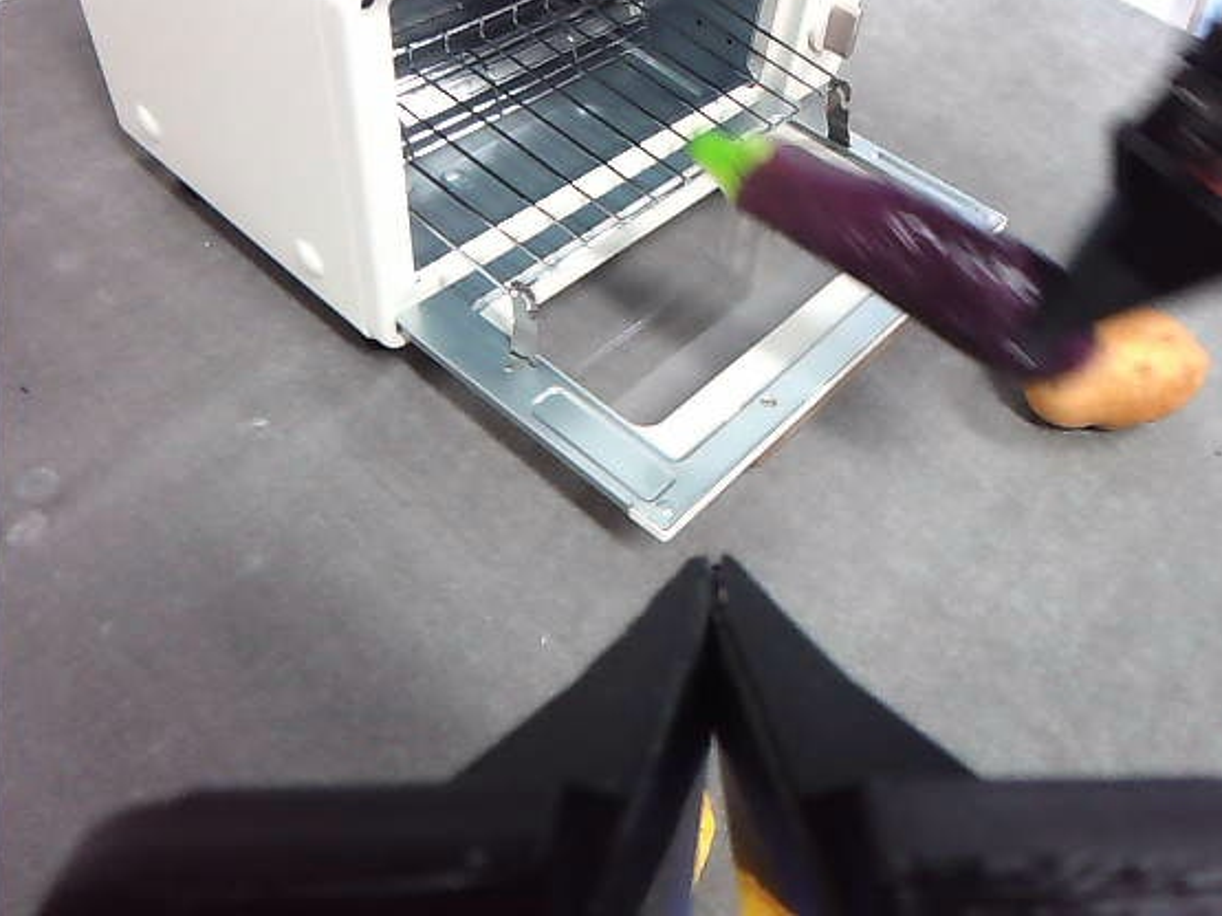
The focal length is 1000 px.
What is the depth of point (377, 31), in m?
0.34
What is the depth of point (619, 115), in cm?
59.0
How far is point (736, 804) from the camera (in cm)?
10.5
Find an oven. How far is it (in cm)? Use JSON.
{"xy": [432, 58], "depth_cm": 57.8}
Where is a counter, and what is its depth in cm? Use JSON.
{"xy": [252, 562], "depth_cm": 40.5}
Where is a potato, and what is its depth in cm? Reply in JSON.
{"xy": [1117, 368], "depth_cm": 48.7}
